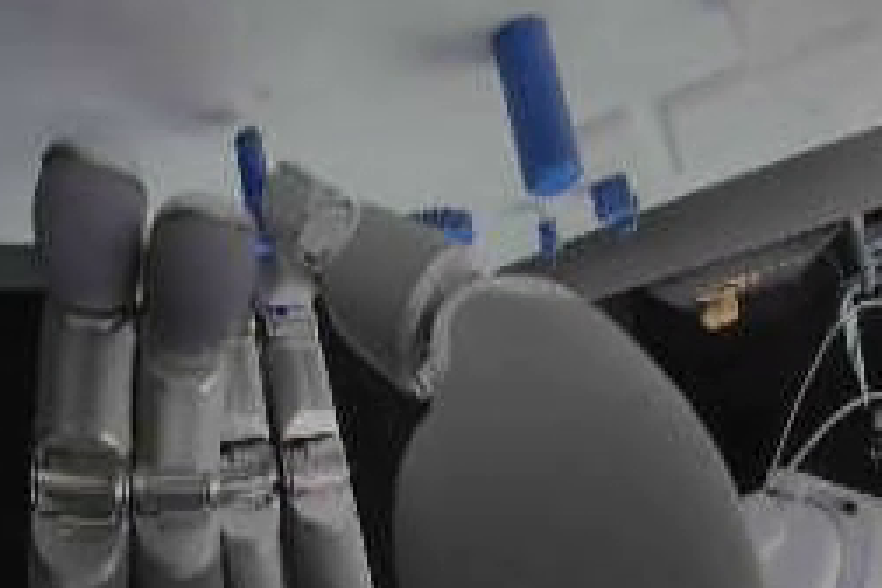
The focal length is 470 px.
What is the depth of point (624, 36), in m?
0.130
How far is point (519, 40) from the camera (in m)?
0.109
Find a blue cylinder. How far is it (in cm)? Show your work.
Pixel: (547, 159)
Endpoints: (517, 18), (556, 189)
Span in the image = sqrt((556 - 517)**2 + (189 - 18)**2) = 175 px
Physical span ~ 4.0 cm
Distance = focal length * physical span / span in the image = 470 * 4.0 / 175 = 10.7 cm
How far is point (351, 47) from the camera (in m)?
0.117
